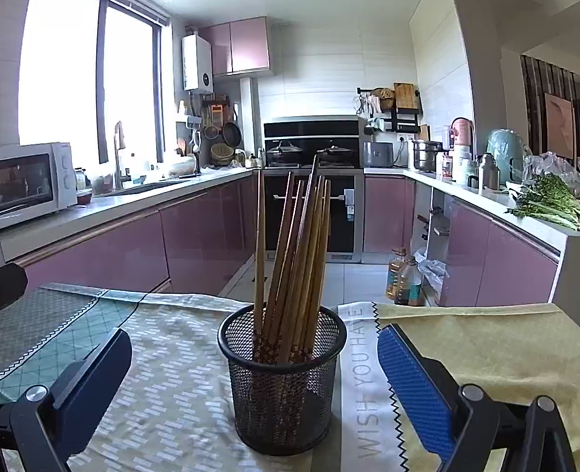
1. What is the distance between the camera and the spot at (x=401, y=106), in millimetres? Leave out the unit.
2572
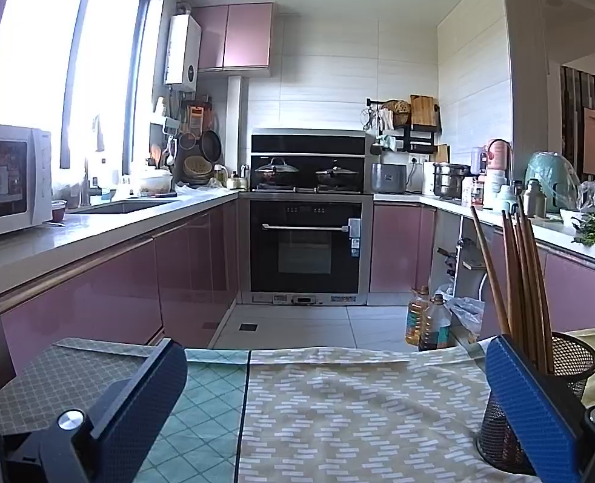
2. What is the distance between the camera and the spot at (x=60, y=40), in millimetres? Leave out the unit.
1297
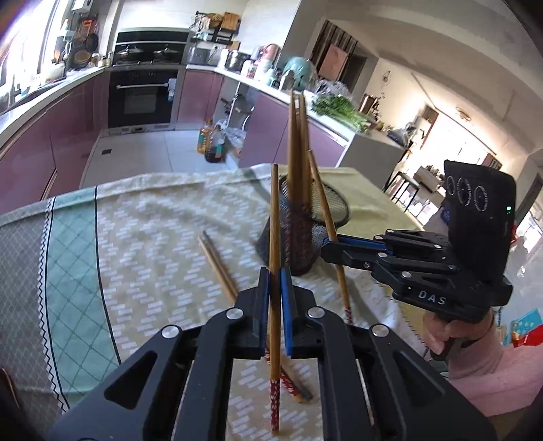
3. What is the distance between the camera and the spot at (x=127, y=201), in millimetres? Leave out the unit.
246
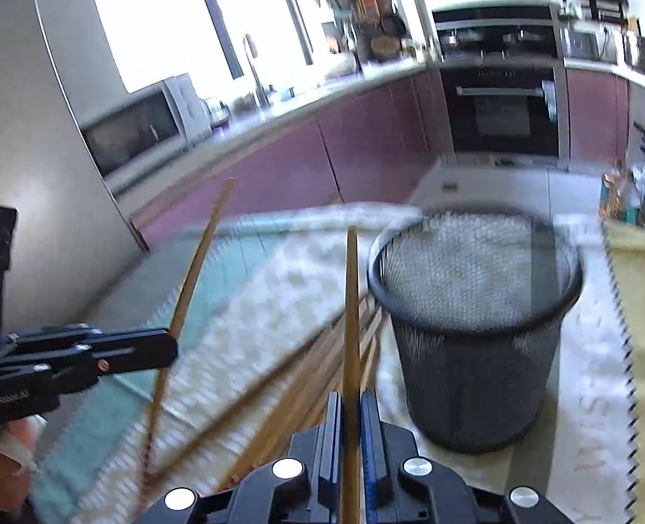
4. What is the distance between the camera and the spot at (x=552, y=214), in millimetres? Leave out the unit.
1527
